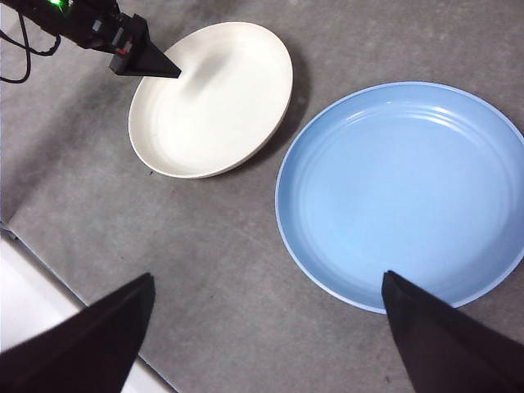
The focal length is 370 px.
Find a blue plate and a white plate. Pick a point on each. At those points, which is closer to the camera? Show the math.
Blue plate: pixel (401, 180), depth ≈ 32.0 cm
White plate: pixel (199, 123), depth ≈ 42.6 cm
Comparison: 32.0 < 42.6
Closer to the camera: blue plate
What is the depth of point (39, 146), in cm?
51.6
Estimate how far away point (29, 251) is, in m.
0.448
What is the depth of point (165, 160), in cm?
41.4
